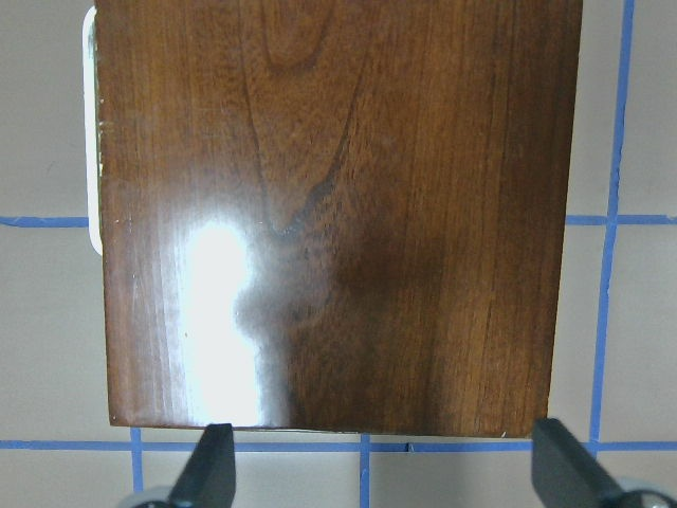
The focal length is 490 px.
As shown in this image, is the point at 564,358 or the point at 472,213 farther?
the point at 564,358

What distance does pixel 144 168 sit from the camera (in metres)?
0.269

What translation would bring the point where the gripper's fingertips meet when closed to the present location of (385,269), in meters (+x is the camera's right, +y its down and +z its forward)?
(0.013, -0.050, 0.117)

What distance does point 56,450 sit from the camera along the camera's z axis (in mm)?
516

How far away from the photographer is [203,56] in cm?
26.1

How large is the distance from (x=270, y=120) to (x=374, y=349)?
14.2 centimetres

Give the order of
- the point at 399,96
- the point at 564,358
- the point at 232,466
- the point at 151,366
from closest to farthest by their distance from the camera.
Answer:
1. the point at 232,466
2. the point at 399,96
3. the point at 151,366
4. the point at 564,358

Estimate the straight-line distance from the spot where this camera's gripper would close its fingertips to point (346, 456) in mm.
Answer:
390

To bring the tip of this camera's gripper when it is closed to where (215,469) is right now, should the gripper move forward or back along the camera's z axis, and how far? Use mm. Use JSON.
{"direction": "back", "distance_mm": 34}

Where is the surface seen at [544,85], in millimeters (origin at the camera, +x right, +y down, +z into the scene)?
(109, -92, 263)

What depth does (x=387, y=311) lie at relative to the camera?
28.1 cm

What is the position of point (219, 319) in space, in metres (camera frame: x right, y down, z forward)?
(-0.070, 0.036, 0.281)

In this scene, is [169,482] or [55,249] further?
[169,482]

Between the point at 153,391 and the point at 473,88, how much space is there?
0.816 feet

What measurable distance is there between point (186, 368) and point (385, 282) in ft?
0.413

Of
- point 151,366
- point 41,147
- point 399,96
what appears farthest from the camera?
point 41,147

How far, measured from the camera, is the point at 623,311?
1.650 ft

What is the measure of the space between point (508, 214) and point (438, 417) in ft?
0.410

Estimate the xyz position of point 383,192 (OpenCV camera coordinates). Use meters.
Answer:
(0.023, -0.035, 0.271)

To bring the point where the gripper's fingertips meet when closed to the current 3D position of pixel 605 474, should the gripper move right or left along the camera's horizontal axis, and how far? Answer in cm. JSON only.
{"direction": "right", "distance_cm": 4.8}

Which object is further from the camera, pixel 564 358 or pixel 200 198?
pixel 564 358

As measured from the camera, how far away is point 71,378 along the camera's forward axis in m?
0.506

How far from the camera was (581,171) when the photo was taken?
1.589 ft

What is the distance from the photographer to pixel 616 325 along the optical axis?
505 millimetres

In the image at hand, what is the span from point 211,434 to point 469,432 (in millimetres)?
199

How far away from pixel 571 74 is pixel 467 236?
102 mm

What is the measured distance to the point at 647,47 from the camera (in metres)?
0.468
